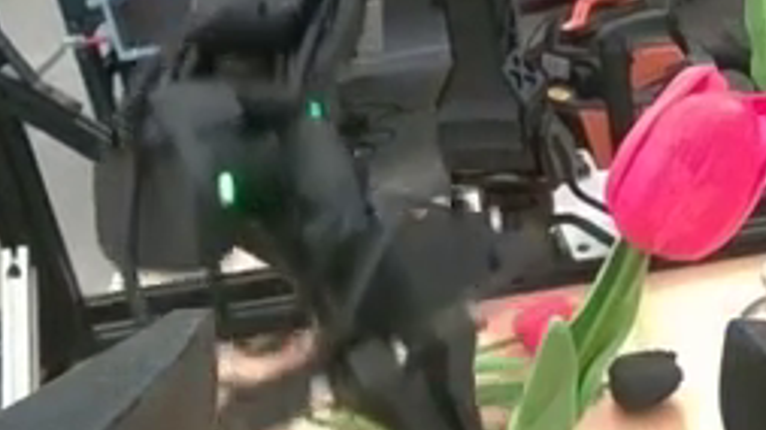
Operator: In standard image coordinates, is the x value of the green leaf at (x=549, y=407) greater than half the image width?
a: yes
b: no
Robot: a: yes
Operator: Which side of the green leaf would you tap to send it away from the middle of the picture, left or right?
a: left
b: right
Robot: a: left
